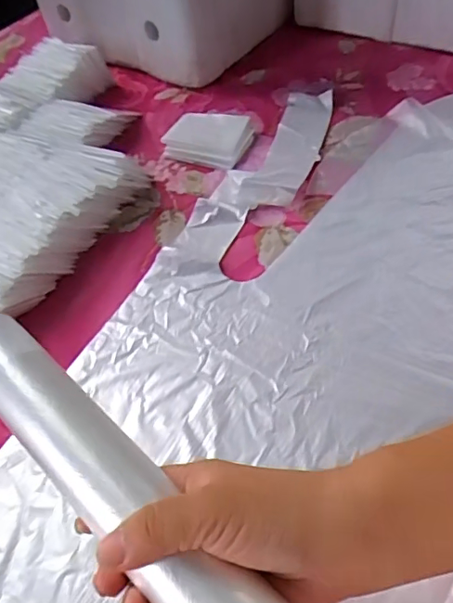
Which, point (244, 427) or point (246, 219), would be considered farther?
point (246, 219)

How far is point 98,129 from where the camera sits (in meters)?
0.566

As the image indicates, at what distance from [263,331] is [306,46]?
46.6cm

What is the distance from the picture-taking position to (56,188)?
48.1cm

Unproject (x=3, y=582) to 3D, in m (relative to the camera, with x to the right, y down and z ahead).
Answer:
(-0.134, 0.169, 0.320)

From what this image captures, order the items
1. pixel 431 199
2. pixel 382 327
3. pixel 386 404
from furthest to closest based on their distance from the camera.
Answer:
pixel 431 199, pixel 382 327, pixel 386 404

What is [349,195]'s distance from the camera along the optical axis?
49.7 centimetres

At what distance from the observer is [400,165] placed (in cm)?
51.6

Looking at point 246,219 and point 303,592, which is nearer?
point 303,592

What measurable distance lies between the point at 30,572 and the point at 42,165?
0.354 metres

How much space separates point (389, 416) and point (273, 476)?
0.152 meters

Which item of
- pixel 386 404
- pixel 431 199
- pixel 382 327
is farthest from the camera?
pixel 431 199

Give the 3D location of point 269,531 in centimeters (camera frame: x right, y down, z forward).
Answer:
(1.7, 9.1, 20.9)

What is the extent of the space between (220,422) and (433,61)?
21.02 inches

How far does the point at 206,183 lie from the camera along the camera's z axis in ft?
1.756

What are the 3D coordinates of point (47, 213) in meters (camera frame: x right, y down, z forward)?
(-0.160, -0.078, 0.464)

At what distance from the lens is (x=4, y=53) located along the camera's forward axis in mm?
750

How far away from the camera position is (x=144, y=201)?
0.526 meters

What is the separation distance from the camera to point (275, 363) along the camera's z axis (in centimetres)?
39.5

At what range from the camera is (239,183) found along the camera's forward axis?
1.673 feet

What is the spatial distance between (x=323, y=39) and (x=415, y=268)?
1.396 feet

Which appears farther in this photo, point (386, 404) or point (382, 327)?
point (382, 327)

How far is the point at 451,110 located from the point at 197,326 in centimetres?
37.9
